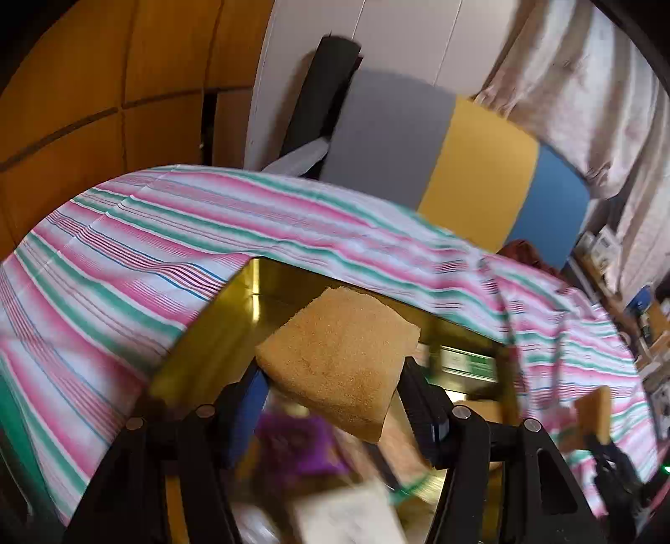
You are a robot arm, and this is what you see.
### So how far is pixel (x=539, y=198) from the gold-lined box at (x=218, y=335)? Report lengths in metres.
Just about 1.099 m.

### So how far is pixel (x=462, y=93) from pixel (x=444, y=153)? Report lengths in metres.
Just about 0.398 m.

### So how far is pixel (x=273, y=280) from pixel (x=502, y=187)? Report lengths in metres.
Just about 0.906 m.

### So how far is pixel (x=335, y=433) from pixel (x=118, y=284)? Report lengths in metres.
Just about 0.270 m.

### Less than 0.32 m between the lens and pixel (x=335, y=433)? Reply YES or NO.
YES

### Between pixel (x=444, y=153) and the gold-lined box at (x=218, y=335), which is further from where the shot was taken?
Pixel (x=444, y=153) is further.

